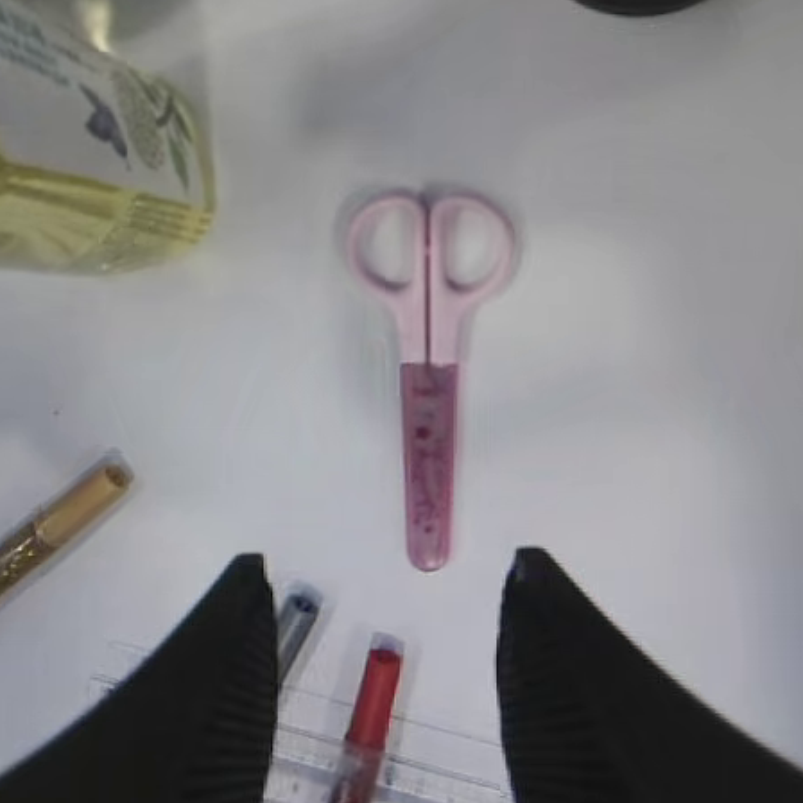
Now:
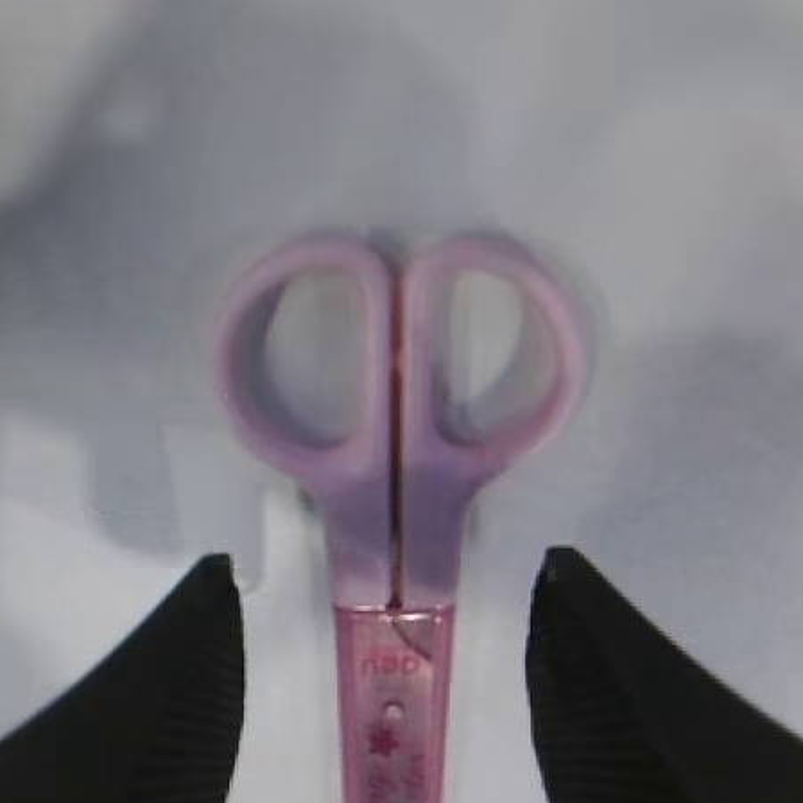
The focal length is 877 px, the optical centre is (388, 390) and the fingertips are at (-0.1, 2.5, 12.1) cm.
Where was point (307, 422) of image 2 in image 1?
[387, 277]
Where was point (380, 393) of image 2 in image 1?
[420, 264]
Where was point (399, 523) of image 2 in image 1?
[429, 323]
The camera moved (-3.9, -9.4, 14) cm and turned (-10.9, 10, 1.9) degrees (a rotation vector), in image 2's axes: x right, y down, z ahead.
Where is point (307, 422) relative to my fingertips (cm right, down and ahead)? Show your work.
In image 1: (387, 277)
Lens distortion: small
Corrected for the turn = (387, 277) rotated by (10.9, -10, -1.9) degrees = (221, 100)
Shift in y = 100 - 422 = -322 px
Pixels from centre = 100 - 390 = -290 px
Depth = (focal length · move down - pixels from centre · move ahead) / shift = (877 · (-9.4) - (-290) · 14) / (-322) = (-8243.8 - (-4060)) / (-322) = -4183.8 / (-322) = 13.0 cm
Right of the camera = (x - centre x) · depth / focal length = (307 - 388) · 13.0 / 877 = -1.2 cm
Down from the camera = (y - centre y) · depth / focal length = (422 - 390) · 13.0 / 877 = 0.5 cm
From the fingertips = (right, down, depth) - fingertips = (-1.2, 0.5, 13.0) - (-0.1, 2.5, 12.1) = (-1.1, -2.0, 0.9) cm
Would the fingertips close on that exact spot? no
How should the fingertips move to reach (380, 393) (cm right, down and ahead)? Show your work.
In image 1: (420, 264)
Lens distortion: small
Corrected for the turn = (420, 264) rotated by (10.9, -10, -1.9) degrees = (256, 86)
Shift in y = 86 - 393 = -307 px
Pixels from centre = 86 - 390 = -304 px
Depth = (focal length · move down - pixels from centre · move ahead) / shift = (877 · (-9.4) - (-304) · 14) / (-307) = (-8243.8 - (-4256)) / (-307) = -3987.8 / (-307) = 13.0 cm
Right of the camera = (x - centre x) · depth / focal length = (380 - 388) · 13.0 / 877 = -0.1 cm
Down from the camera = (y - centre y) · depth / focal length = (393 - 390) · 13.0 / 877 = 0.0 cm
From the fingertips = (right, down, depth) - fingertips = (-0.1, 0.0, 13.0) - (-0.1, 2.5, 12.1) = (0.0, -2.5, 0.9) cm
Would the fingertips close on that exact spot? no
